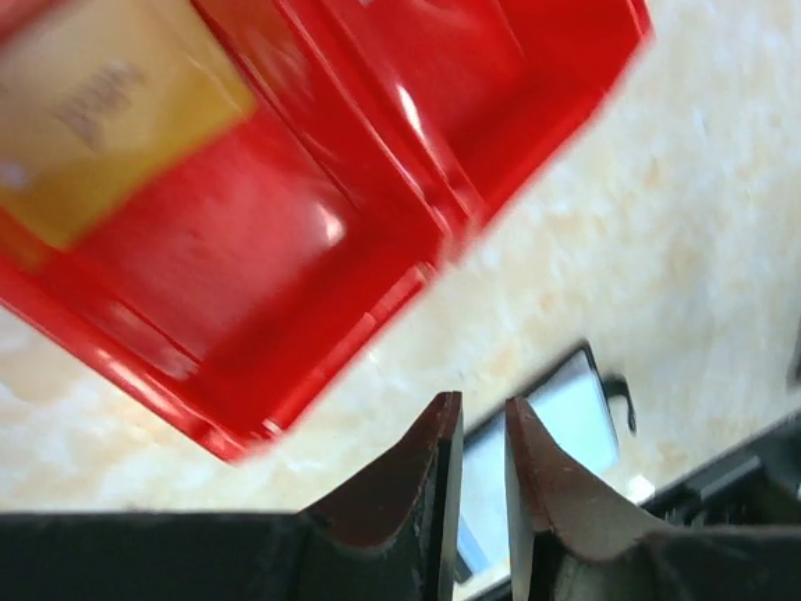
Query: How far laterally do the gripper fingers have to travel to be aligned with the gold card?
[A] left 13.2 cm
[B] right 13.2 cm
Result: [A] left 13.2 cm
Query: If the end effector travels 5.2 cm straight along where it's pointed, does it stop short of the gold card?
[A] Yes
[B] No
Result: [A] Yes
